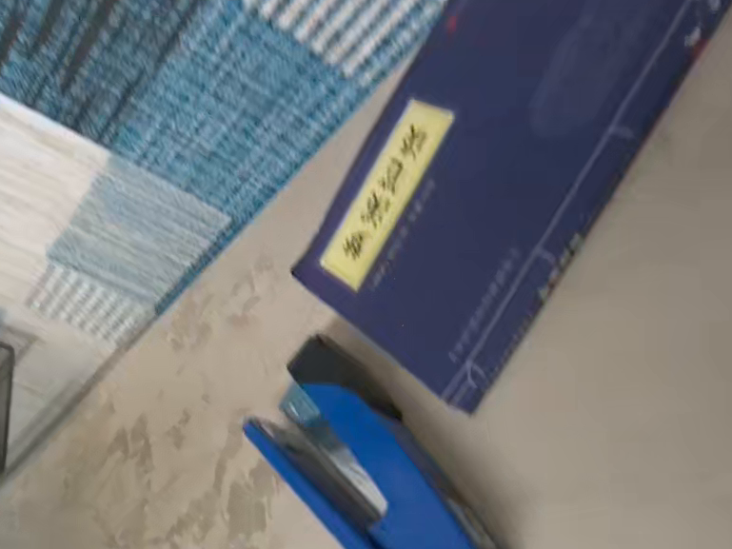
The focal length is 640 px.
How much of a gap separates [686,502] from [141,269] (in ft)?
1.428

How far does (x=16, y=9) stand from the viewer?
1.181 ft

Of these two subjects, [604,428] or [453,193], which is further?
[453,193]

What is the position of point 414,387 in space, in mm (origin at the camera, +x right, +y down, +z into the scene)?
(19, 49, 311)

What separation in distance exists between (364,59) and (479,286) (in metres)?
0.201

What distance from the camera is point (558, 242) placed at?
28.1 cm

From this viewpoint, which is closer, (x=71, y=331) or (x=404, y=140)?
(x=404, y=140)

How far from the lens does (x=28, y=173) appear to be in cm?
44.7

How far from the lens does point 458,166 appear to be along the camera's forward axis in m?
0.325

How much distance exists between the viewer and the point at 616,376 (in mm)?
254

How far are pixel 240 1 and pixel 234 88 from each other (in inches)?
2.21

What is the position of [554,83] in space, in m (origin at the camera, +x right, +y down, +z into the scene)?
(0.075, -0.075, 0.305)

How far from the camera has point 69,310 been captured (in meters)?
0.562

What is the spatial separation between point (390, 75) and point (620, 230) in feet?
0.644

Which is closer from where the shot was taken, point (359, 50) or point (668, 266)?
point (668, 266)

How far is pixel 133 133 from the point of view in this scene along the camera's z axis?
0.441 m

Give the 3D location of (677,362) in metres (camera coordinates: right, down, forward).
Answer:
(0.098, 0.028, 0.243)

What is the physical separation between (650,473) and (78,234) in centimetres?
42.8

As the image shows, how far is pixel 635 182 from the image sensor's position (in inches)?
10.90

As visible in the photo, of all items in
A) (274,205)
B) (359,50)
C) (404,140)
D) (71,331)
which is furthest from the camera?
(71,331)

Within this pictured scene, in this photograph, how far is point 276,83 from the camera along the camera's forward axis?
43.6cm

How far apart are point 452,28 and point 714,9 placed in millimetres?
118

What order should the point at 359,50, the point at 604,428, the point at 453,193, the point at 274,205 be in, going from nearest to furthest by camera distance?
the point at 604,428
the point at 453,193
the point at 359,50
the point at 274,205
